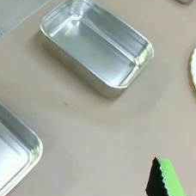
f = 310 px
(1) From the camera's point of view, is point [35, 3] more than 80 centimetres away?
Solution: Yes
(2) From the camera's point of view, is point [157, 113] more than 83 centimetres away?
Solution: No
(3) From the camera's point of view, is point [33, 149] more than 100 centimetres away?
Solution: No
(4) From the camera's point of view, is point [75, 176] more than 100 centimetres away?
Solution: No
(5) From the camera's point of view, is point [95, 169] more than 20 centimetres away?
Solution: Yes
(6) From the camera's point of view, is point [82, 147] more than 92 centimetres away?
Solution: No
